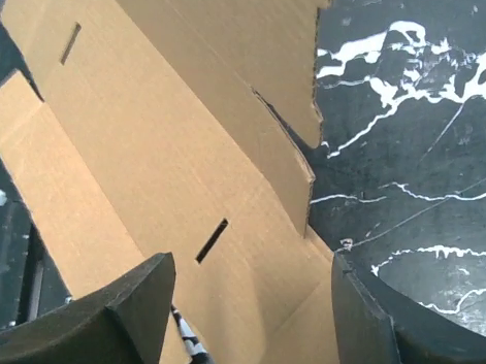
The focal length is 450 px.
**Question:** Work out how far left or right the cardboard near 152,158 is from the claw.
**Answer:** 0.058 m left.

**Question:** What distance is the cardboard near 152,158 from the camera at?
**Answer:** 0.248 m.

